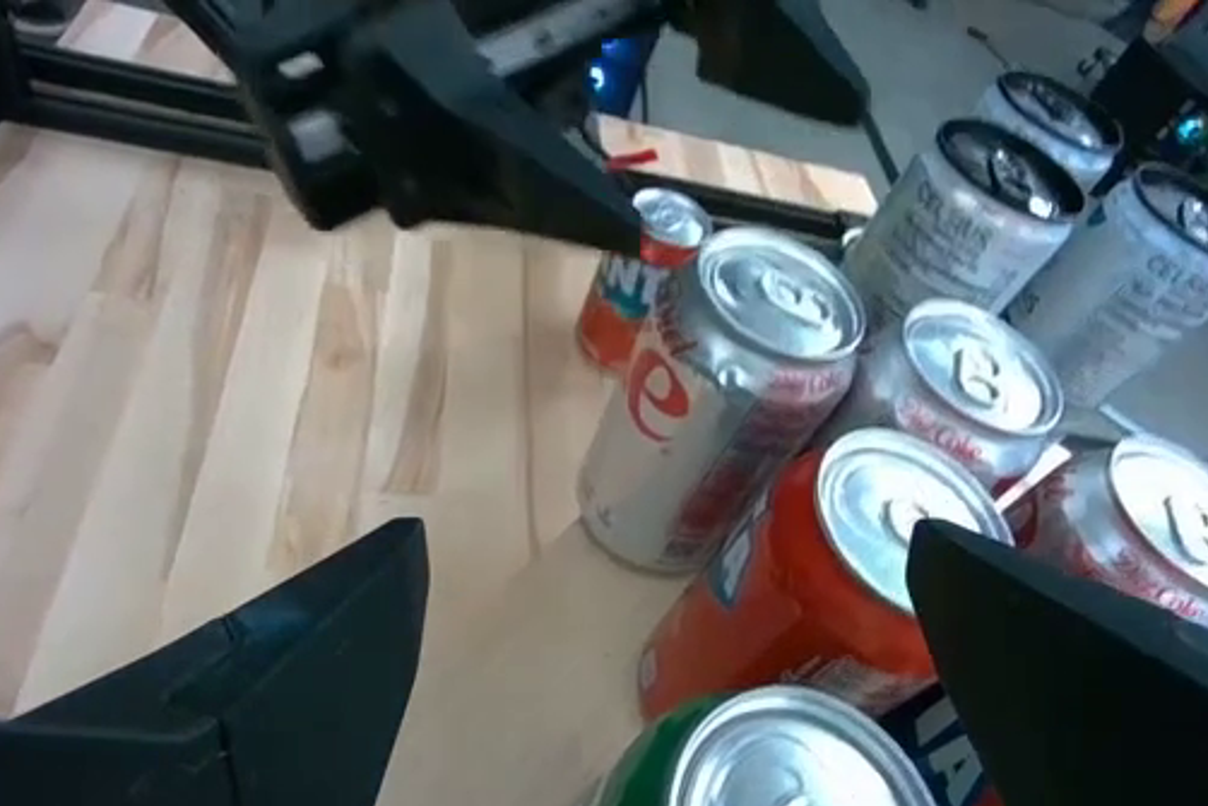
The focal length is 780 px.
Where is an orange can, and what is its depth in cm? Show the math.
Location: (795, 614)
Endpoints: (734, 534), (921, 686)
Size in the image = sqrt((921 - 734)^2 + (686 - 534)^2) = 241 px
Actual size ≈ 5.7 cm
Distance from the camera = focal length * actual size / size in the image = 780 * 5.7 / 241 = 18.4 cm
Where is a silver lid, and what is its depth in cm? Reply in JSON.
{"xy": [795, 790], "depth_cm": 13.6}
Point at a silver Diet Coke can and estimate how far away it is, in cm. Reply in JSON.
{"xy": [1137, 518], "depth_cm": 21.4}
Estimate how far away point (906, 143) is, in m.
2.73
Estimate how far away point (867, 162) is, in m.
2.62
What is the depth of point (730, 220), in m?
0.72
